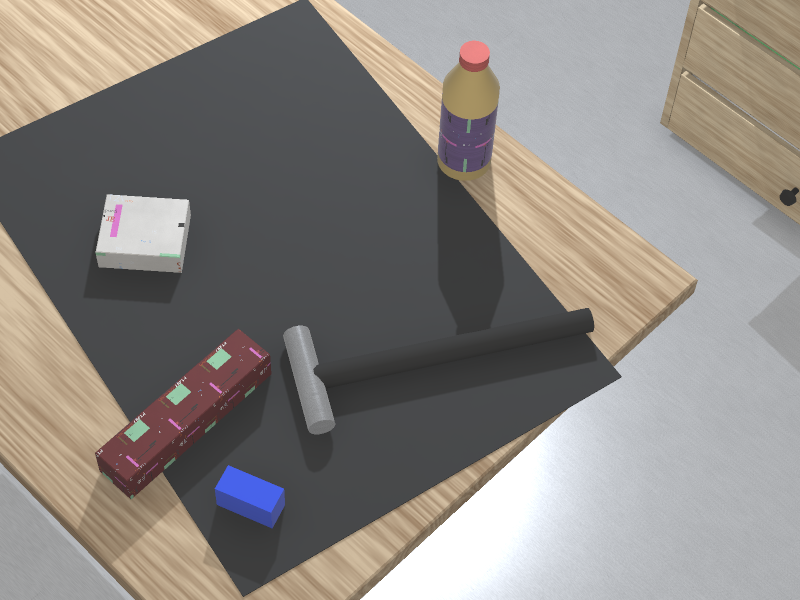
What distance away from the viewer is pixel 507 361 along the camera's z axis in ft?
5.60

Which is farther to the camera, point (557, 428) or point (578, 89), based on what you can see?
point (578, 89)

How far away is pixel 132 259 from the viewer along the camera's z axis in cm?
173.9

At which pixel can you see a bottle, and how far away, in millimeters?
[468, 114], 1737 millimeters

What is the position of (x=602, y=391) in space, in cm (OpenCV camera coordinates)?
(30.6, 13.8, 257.7)

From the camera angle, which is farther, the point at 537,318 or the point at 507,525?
the point at 507,525

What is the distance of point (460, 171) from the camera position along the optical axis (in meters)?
1.82

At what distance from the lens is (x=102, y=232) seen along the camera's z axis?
1.75 meters

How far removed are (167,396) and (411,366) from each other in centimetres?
24.1

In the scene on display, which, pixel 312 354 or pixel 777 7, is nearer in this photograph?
pixel 312 354

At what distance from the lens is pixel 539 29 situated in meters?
2.97

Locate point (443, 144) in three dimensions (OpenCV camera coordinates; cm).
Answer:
(4.6, -16.4, 180.0)

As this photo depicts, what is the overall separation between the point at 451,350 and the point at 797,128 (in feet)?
3.65

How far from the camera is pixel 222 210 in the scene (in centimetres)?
179.9

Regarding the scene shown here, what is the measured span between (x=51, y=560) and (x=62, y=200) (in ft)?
2.54

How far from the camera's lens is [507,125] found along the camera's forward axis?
2853 mm

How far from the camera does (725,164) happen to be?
2784mm

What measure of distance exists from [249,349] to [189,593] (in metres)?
0.24
